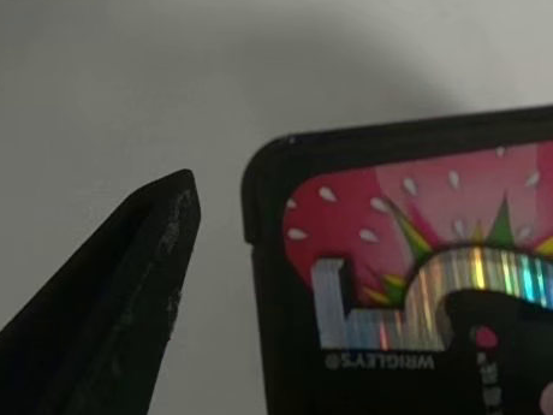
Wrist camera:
<question>how far is the surface at x=337, y=336 from the surface at x=404, y=141 in real life
No need to be exact.</question>
<answer>Roughly 0.02 m</answer>
<question>how far is the surface at x=195, y=99 from the small black box at pixel x=473, y=328 in real life
No need to be exact.</question>
<answer>Roughly 0.11 m</answer>
<question>how far is the surface at x=111, y=392 from the surface at x=493, y=306 in real life
No need to be exact.</question>
<answer>Roughly 0.04 m</answer>
<question>how far is the surface at x=424, y=132 from the surface at x=360, y=42 in real life
No need to be exact.</question>
<answer>Roughly 0.09 m</answer>
<question>Depth-wise, the surface at x=195, y=99 or the small black box at pixel x=473, y=328: which comes first?</question>
<answer>The small black box at pixel x=473, y=328</answer>
